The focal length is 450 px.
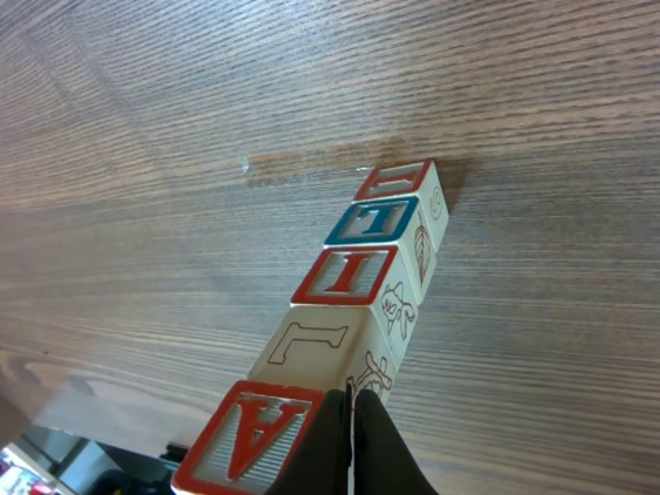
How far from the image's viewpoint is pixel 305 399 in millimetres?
105

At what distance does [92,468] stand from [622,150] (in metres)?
2.387

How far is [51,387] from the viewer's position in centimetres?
60.7

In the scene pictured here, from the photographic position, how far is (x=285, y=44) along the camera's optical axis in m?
0.186

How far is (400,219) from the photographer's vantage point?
0.160 metres

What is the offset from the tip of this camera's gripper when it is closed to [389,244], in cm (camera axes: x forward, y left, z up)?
(5.5, -1.6, 3.6)

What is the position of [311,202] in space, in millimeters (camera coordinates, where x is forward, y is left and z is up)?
(233, 9, 23)

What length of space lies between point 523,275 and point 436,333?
0.218ft

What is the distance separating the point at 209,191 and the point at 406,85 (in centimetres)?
13.2

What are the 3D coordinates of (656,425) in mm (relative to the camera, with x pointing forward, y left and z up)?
(231, -177, -97)

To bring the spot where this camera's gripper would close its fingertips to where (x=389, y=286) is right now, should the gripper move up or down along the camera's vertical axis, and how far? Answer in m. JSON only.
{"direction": "up", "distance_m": 0.022}

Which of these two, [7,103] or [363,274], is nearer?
[363,274]

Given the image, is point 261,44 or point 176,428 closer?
point 261,44

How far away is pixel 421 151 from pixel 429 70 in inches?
1.35

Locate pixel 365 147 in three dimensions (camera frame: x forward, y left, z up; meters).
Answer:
(0.200, -0.016, 0.045)

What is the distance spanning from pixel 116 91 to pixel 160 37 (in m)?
0.049

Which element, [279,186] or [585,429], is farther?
[585,429]

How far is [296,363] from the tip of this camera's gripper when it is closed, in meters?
0.028

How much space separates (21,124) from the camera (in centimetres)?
28.8

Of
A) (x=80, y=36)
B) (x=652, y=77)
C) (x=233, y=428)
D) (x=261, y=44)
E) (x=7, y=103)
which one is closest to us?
(x=233, y=428)

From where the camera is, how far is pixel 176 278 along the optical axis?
12.84 inches

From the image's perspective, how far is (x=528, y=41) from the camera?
149 mm

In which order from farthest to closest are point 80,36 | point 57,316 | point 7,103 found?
point 57,316 → point 7,103 → point 80,36

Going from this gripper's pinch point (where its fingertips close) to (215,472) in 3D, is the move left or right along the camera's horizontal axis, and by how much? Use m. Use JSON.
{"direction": "left", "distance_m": 0.029}

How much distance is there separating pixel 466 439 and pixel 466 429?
1.2cm

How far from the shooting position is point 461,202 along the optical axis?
19.7cm

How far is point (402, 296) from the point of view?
14.8cm
